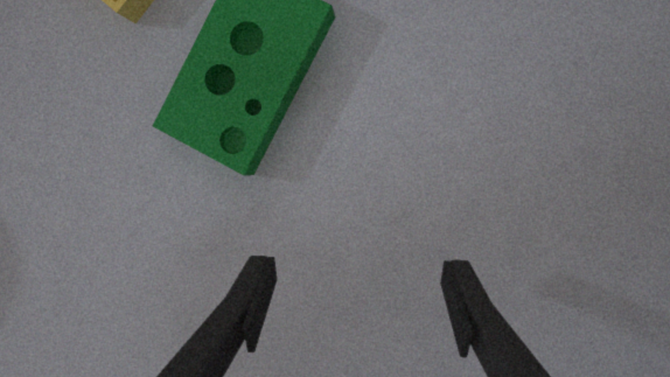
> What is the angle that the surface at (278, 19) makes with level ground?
0°.
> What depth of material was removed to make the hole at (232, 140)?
5 mm.
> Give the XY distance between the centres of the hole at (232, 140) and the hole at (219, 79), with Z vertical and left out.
31 mm.
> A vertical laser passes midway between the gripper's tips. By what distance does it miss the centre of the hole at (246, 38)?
115 mm.
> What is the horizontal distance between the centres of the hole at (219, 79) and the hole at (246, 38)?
24 mm.
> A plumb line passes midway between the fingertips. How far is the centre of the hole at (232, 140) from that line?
82 mm.
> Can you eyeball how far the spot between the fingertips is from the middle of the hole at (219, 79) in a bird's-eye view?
107 mm.
